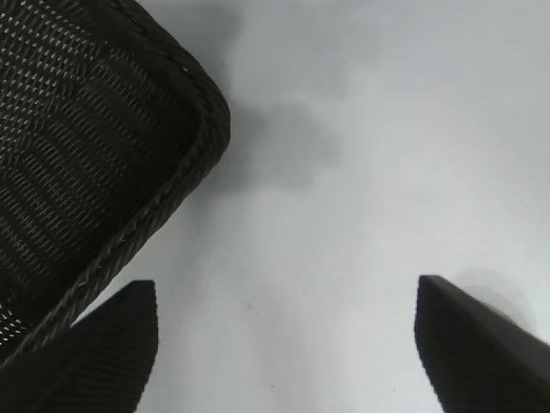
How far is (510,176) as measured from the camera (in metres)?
0.29

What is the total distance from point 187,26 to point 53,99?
0.415ft

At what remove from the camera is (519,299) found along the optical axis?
29.0 cm

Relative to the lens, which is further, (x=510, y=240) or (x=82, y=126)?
(x=82, y=126)

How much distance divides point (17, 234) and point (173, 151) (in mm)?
154

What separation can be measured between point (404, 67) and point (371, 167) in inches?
2.84

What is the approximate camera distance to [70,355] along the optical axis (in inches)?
3.22

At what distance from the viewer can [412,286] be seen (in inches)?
12.03

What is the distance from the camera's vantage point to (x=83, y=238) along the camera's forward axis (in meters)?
0.37

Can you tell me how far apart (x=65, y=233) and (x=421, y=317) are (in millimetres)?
325

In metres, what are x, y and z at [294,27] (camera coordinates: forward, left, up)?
(0.329, -0.012, 0.126)

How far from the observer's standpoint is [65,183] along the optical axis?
36.6 centimetres

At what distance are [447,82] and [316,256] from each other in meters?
0.15

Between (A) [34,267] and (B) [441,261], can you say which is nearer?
(B) [441,261]

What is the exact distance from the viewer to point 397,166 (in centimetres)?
30.9

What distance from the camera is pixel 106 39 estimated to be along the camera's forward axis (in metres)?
0.36

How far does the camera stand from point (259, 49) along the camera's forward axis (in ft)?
1.10

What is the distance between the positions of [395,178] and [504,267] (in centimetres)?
9.0

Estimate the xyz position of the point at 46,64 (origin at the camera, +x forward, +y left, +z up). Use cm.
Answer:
(36.5, 18.8, 10.9)

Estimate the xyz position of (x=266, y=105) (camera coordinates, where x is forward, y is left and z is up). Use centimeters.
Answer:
(33.3, 0.8, 7.0)
